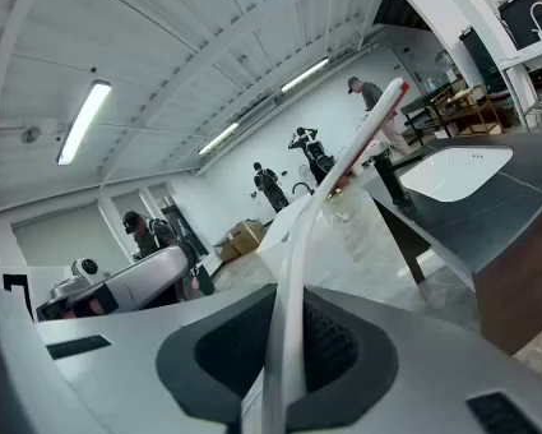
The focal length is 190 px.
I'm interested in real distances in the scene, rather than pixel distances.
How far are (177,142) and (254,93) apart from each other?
1952mm

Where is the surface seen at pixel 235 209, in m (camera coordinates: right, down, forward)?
(-1.061, -0.200, 5.726)

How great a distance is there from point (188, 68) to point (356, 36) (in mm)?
3831

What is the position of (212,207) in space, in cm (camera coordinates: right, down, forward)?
(-170.3, -25.9, 553.4)

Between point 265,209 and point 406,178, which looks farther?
point 265,209

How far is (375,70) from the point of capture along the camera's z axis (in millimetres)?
3719

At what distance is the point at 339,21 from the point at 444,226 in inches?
167.58

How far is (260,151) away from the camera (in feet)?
16.56

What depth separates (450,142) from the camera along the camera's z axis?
608mm

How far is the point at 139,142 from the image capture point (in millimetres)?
2895

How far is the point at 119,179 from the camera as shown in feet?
10.68

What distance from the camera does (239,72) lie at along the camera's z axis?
2.71 meters

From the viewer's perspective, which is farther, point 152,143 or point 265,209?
point 265,209

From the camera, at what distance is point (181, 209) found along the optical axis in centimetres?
476.9

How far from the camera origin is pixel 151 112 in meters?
2.23

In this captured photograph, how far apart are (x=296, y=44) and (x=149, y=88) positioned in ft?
8.54

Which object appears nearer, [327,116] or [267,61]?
[267,61]
